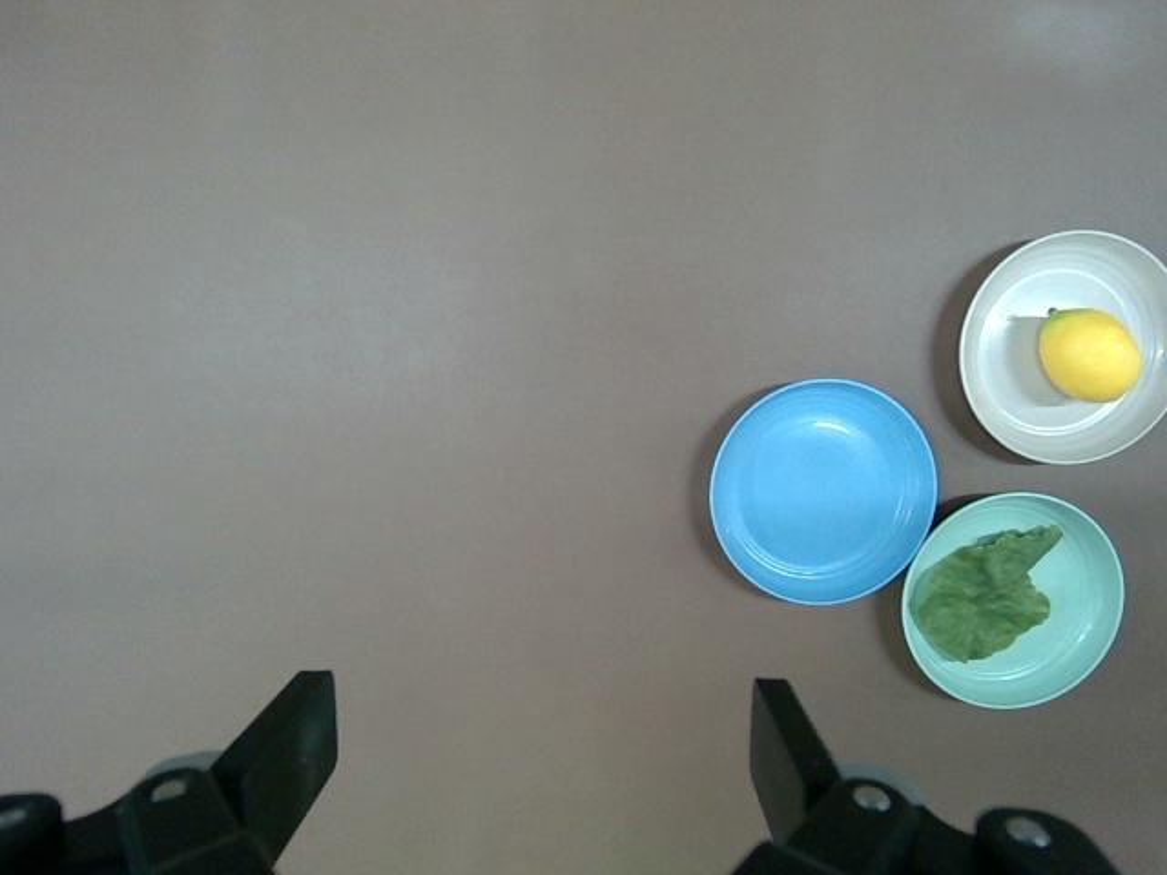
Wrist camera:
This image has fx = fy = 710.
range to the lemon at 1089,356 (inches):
21.9
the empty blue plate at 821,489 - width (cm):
19.6
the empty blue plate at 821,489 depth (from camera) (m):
0.626
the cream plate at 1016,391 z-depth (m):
0.620
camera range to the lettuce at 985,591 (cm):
63.2
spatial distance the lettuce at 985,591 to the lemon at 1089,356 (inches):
8.7
